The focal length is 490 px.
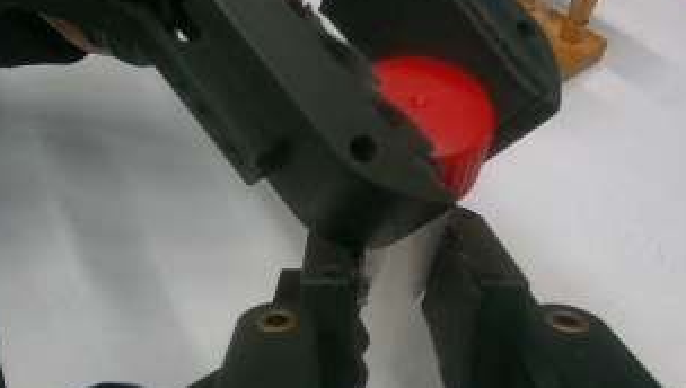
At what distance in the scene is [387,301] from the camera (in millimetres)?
97

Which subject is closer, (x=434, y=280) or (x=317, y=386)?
(x=317, y=386)

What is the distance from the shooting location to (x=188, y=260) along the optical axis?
0.24 m

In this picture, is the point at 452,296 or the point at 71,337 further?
the point at 71,337

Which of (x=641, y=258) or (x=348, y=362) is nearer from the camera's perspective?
(x=348, y=362)

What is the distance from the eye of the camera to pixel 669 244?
0.24 meters

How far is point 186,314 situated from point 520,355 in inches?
7.01

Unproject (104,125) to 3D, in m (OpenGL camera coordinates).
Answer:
(-0.143, 0.041, -0.296)

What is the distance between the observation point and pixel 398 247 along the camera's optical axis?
8.5cm

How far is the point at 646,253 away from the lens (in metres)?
0.23

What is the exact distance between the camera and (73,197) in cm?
26.2

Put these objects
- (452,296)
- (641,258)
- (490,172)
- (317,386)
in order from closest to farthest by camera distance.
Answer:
(317,386), (452,296), (641,258), (490,172)

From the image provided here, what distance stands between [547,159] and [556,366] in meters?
0.23

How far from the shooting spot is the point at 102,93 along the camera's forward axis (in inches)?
12.34

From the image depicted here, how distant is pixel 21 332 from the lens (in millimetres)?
214

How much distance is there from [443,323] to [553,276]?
16.2cm

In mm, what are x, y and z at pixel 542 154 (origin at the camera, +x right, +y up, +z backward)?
(112, 22, -276)

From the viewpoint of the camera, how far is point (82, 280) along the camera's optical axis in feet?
0.76

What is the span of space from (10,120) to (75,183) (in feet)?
0.25

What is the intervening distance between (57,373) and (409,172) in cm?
19.2

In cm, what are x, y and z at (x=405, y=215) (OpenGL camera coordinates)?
(1.2, -0.4, -9.2)

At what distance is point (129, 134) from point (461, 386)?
26.6cm

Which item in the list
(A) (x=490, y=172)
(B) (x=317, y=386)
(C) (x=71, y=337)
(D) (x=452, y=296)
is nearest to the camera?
(B) (x=317, y=386)
